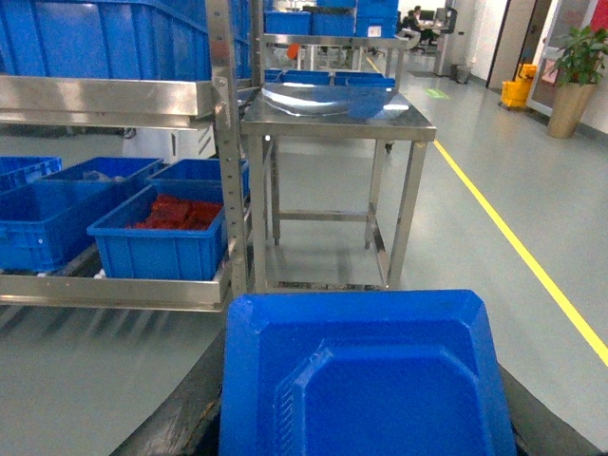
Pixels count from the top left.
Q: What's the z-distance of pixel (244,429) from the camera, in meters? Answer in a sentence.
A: The z-distance from the camera to pixel (244,429) is 0.061 meters.
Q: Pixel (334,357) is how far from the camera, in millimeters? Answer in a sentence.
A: In camera coordinates, pixel (334,357) has a depth of 61 millimeters.
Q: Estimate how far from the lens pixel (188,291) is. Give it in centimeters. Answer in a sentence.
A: The distance from the camera to pixel (188,291) is 114.5 centimeters.
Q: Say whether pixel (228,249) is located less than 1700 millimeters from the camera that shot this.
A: yes
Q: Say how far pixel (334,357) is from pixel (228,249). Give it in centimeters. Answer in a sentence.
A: The distance separating pixel (334,357) and pixel (228,249) is roughly 119.2 centimeters.
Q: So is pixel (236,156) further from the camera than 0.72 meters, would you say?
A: yes
